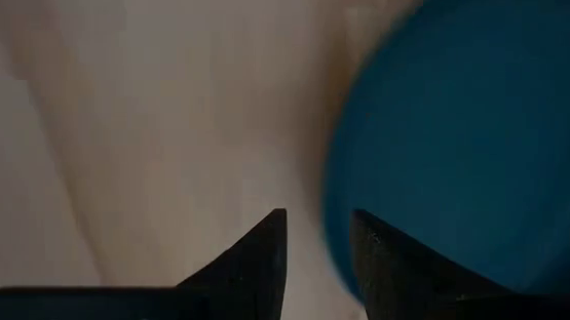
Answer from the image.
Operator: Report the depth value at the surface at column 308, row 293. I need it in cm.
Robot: Looks like 19 cm.
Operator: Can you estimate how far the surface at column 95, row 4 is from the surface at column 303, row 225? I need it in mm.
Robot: My estimate is 132 mm.
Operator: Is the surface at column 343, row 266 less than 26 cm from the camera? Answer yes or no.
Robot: yes
